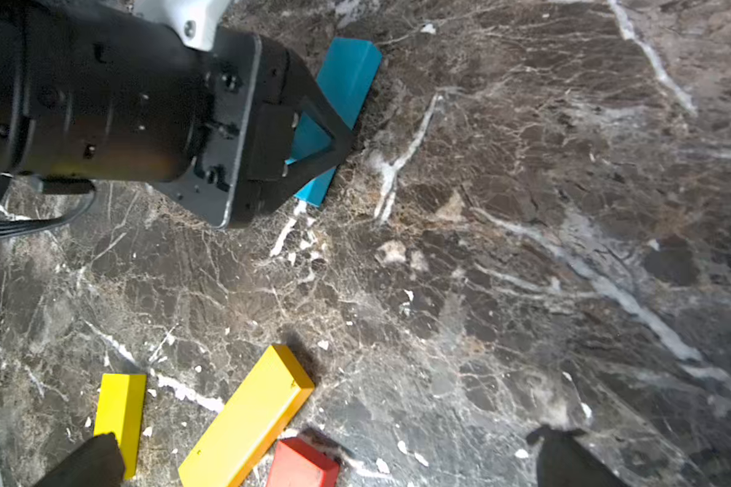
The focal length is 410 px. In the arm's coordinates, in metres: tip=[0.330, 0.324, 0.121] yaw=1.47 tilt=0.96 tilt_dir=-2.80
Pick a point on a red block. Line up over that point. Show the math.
Red block: at (303, 475)
Where the gripper would land: (451, 425)
Error right in the image: about -0.067 m
Error up in the image: about -0.022 m
Image right, in the arm's axes = (cos(yaw), sin(yaw)) = (cos(1.47), sin(1.47)) = (0.101, 0.995)
Image up, in the arm's axes = (-sin(yaw), cos(yaw)) = (-0.995, 0.101)
Move = error right * image right + error up * image up = -0.067 * (0.101, 0.995) + (-0.022) * (-0.995, 0.101) = (0.015, -0.069) m
Target = tip + move = (0.330, 0.324) + (0.015, -0.069) = (0.345, 0.255) m
Length of the move = sqrt(0.015^2 + (-0.069)^2) = 0.071 m
Lined up before the move (within 0.02 m)? 0.071 >= 0.02, so no
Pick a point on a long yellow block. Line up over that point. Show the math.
Long yellow block: at (274, 388)
Where the gripper would land: (451, 425)
Error right in the image: about -0.085 m
Error up in the image: about 0.014 m
Image right, in the arm's axes = (cos(yaw), sin(yaw)) = (cos(1.47), sin(1.47)) = (0.101, 0.995)
Image up, in the arm's axes = (-sin(yaw), cos(yaw)) = (-0.995, 0.101)
Move = error right * image right + error up * image up = -0.085 * (0.101, 0.995) + 0.014 * (-0.995, 0.101) = (-0.023, -0.083) m
Target = tip + move = (0.330, 0.324) + (-0.023, -0.083) = (0.307, 0.241) m
Length of the move = sqrt((-0.023)^2 + (-0.083)^2) = 0.086 m
Lined up before the move (within 0.02 m)? 0.086 >= 0.02, so no
